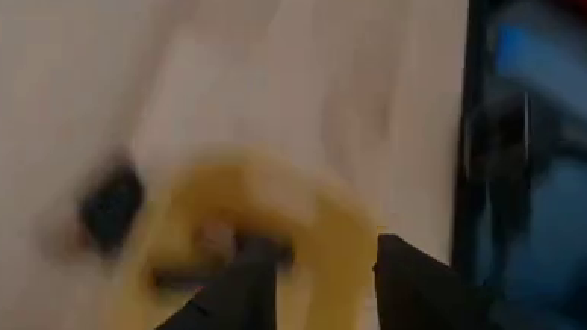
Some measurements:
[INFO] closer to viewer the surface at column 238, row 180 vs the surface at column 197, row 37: the surface at column 238, row 180
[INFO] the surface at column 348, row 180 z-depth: 0.28 meters
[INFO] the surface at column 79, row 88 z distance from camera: 0.22 meters
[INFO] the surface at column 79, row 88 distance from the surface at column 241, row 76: 0.09 meters
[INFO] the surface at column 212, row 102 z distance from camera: 0.26 meters
